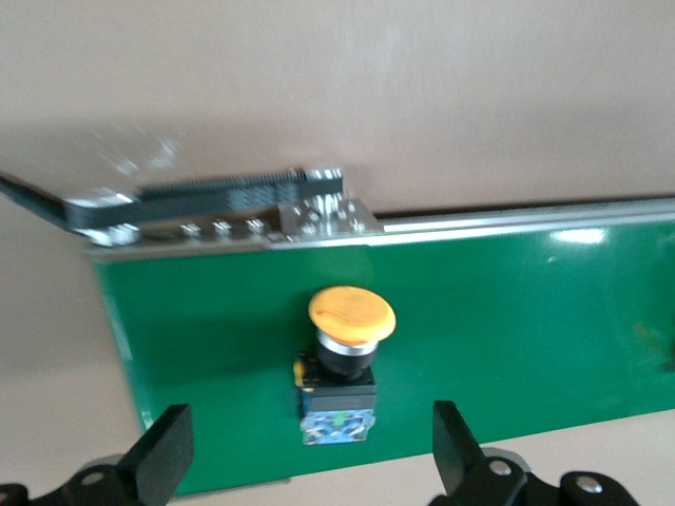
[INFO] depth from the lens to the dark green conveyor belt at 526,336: 23.7 centimetres
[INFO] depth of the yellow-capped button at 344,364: 19.6 centimetres
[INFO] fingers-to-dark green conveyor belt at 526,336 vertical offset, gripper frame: up by 0.9 centimetres
